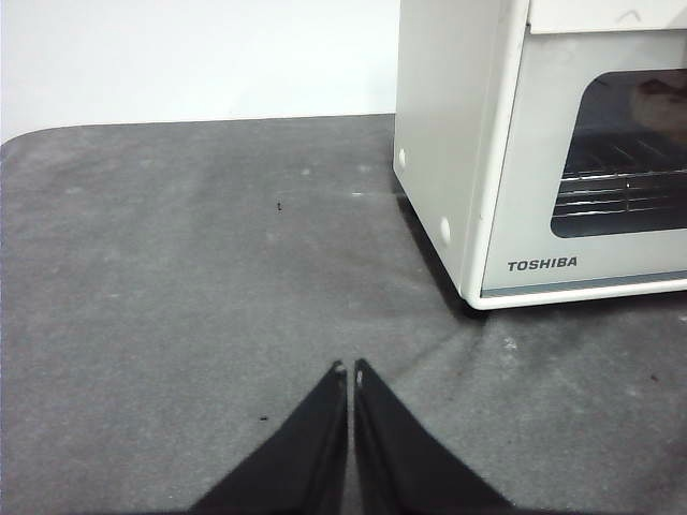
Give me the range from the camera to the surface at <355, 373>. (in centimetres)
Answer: 10.7 cm
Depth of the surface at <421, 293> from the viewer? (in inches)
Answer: 13.3 in
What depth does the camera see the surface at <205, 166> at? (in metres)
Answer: 0.526 m
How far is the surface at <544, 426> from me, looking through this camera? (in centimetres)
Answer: 24.6 cm
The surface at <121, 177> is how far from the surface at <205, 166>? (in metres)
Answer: 0.084 m
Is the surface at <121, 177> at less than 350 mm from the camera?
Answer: no
